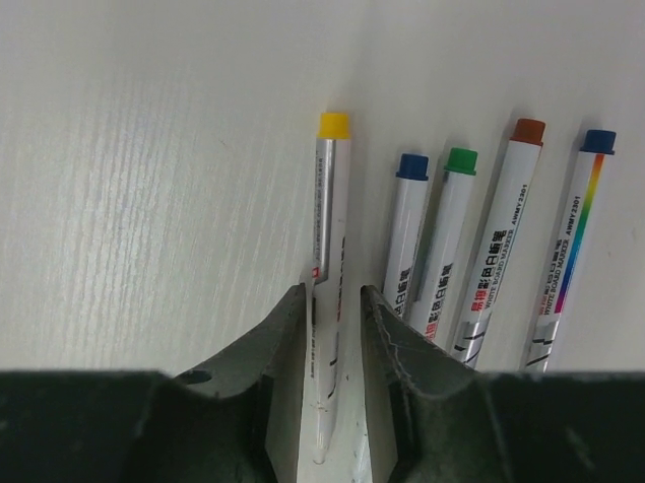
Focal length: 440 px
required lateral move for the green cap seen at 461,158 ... right
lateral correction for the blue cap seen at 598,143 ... right
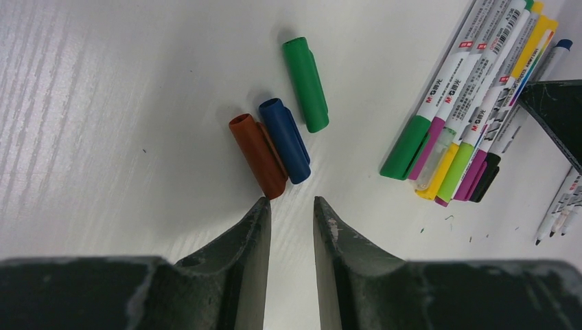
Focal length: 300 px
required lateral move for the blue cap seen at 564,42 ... right
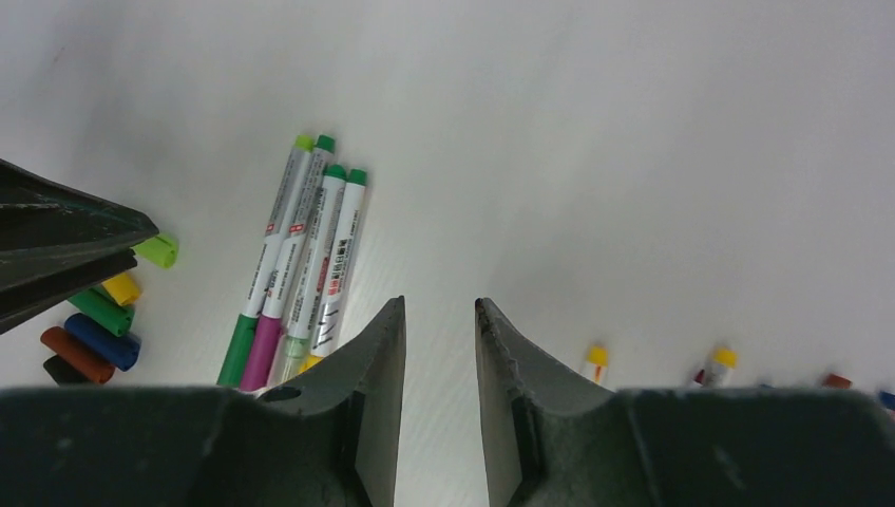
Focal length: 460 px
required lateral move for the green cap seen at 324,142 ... left
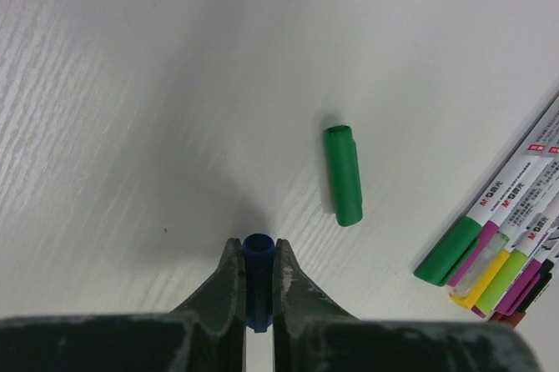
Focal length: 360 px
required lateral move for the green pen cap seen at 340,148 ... right
